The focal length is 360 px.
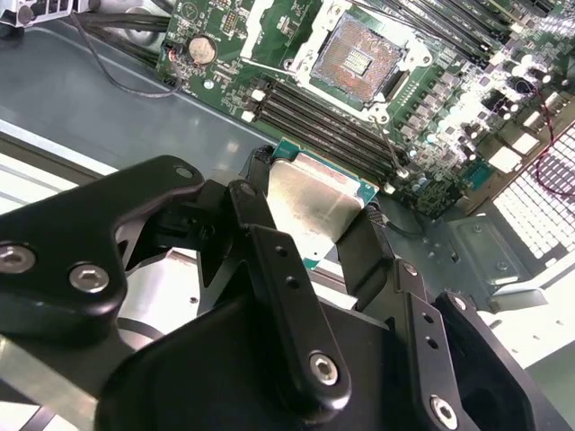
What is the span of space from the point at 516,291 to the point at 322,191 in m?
0.182

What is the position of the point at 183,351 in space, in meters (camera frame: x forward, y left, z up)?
(0.063, 0.018, -0.025)

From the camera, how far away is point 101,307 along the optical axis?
61 mm

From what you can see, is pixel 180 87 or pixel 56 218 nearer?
pixel 56 218

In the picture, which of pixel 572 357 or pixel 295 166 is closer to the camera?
pixel 295 166

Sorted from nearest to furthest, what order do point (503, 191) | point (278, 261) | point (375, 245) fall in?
point (278, 261)
point (375, 245)
point (503, 191)

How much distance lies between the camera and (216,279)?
0.101 metres

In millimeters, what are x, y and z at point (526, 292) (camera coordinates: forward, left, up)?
(239, -163, -54)

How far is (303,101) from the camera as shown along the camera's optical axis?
303mm

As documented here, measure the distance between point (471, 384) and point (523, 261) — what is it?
206mm

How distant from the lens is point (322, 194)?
0.483ft

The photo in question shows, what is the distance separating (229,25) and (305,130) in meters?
0.104

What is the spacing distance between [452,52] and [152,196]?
0.278m

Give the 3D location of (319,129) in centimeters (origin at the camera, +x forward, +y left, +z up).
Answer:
(31.8, -3.0, 7.4)

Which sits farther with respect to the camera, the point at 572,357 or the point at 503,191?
the point at 572,357

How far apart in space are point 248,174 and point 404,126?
21.8cm

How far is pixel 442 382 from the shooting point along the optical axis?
7.5 centimetres

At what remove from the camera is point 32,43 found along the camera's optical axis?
248 millimetres

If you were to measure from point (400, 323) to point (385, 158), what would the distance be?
0.855 ft

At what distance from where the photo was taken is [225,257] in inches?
3.98

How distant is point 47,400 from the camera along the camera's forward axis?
5.8 centimetres

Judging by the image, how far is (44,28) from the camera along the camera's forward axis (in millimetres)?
270

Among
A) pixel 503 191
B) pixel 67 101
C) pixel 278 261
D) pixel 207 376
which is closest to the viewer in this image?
pixel 207 376
